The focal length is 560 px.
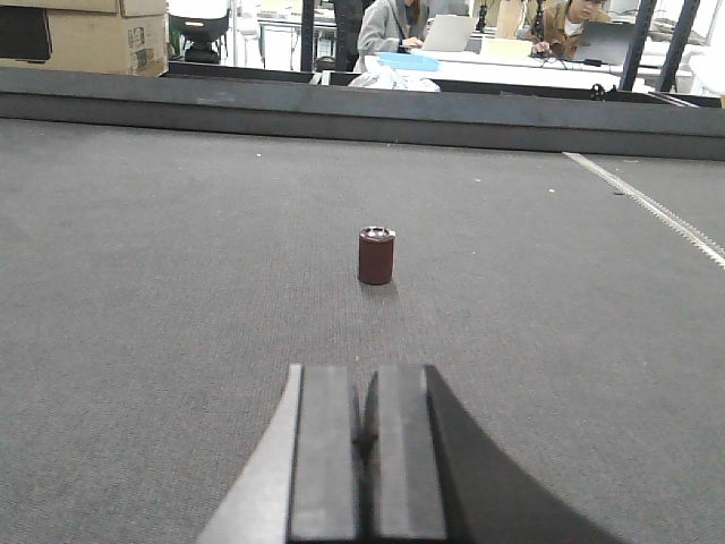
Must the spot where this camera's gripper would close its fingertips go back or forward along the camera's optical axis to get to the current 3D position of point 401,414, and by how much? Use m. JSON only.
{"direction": "back", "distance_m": 0.021}

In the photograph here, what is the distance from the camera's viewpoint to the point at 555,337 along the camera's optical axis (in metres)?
0.418

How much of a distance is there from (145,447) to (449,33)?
2861mm

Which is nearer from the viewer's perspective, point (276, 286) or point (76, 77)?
point (276, 286)

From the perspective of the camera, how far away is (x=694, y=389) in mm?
372

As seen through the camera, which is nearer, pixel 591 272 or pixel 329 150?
pixel 591 272

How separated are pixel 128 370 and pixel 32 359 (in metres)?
0.063

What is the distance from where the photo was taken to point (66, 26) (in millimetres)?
856

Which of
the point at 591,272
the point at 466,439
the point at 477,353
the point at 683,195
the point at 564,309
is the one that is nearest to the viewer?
the point at 466,439

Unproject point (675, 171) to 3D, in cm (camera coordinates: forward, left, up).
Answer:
(85.5, -48.0, 12.6)

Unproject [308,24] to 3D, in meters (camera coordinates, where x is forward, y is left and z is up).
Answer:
(1.845, 0.174, 0.759)

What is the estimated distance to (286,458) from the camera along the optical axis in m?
0.081

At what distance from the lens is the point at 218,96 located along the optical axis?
2.853 feet

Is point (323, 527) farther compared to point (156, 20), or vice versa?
point (156, 20)

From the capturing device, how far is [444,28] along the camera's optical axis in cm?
280.1

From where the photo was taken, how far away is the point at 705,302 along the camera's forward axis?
0.484 m

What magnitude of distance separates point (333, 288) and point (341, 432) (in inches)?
14.92

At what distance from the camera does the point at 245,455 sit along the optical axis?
0.307 meters

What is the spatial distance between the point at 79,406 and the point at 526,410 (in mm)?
264

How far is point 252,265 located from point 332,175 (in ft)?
0.914

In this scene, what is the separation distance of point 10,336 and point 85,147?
456 millimetres

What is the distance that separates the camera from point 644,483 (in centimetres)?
29.6

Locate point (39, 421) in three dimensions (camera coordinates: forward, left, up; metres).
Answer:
(0.311, 0.179, -0.093)

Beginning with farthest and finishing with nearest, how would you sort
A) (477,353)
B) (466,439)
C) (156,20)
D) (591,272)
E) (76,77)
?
(156,20) > (76,77) > (591,272) > (477,353) > (466,439)

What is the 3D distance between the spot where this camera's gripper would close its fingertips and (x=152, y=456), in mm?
219

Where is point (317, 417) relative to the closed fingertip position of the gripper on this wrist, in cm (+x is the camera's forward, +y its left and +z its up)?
(-2.9, 0.7, 0.3)

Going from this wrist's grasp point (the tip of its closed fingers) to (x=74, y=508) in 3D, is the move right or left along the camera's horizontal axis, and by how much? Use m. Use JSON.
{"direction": "left", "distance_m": 0.135}
